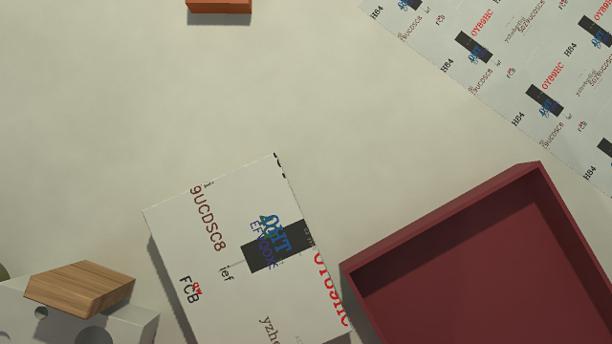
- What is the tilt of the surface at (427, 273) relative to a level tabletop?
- approx. 0°
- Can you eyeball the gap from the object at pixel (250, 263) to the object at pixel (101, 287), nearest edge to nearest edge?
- approx. 3.0 cm
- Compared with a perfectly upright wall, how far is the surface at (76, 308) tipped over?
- approx. 90°
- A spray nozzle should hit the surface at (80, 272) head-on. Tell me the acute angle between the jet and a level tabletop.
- approx. 0°
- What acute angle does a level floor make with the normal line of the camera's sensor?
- approx. 87°
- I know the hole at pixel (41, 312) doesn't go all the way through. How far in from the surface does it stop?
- approx. 0.9 cm
